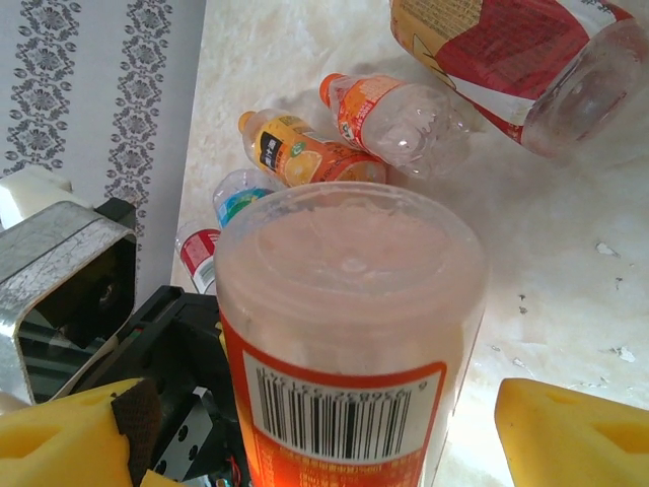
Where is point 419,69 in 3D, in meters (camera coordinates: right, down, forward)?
(0.074, -0.140, 0.312)

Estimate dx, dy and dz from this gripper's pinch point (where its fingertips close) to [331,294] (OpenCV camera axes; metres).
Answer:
(0.001, -0.027, -0.018)

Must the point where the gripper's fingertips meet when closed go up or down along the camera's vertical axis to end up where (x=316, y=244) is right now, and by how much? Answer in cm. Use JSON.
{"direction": "up", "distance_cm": 3.6}

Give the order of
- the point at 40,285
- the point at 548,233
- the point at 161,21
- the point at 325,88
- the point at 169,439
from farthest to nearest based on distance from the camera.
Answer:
the point at 161,21, the point at 325,88, the point at 548,233, the point at 169,439, the point at 40,285

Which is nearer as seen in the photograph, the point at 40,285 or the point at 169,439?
the point at 40,285

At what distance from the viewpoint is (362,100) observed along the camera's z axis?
27.6 cm

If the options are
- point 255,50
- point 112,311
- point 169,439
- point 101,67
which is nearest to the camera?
point 112,311

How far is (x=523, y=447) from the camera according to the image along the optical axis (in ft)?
0.269

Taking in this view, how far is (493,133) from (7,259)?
0.263 meters

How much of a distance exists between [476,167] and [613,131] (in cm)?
7.9

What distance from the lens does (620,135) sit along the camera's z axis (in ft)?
0.683

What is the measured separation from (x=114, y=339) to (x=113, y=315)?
1.9 centimetres

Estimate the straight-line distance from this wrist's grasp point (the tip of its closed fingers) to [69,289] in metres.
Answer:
0.076

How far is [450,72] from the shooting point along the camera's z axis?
221 millimetres

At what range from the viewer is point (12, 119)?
57.0 centimetres

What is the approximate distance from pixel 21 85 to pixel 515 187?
2.216 feet

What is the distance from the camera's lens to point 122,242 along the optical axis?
11.9cm

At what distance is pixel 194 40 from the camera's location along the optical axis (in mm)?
719

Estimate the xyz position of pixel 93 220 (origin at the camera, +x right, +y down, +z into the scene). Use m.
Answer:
(-0.066, -0.008, 0.114)

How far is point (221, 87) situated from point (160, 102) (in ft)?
0.575

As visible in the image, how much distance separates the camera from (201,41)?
0.728 metres

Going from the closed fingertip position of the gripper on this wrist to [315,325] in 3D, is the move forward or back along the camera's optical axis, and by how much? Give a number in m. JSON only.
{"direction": "back", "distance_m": 0.018}

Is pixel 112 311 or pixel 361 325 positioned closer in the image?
pixel 361 325

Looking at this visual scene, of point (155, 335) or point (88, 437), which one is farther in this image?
point (155, 335)

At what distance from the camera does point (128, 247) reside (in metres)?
0.123

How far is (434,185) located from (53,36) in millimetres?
629

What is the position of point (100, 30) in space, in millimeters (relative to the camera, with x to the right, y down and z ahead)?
(-356, -344, 627)
